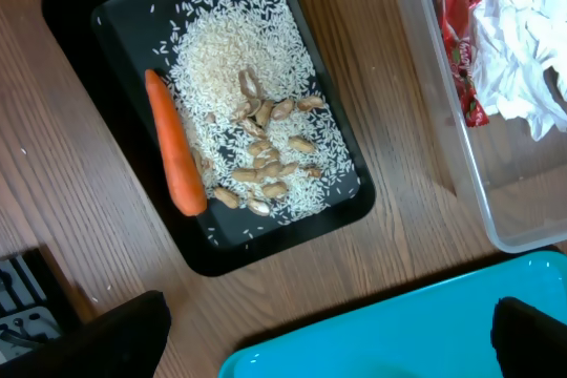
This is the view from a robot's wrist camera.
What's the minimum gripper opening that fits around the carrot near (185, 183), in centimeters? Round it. 2
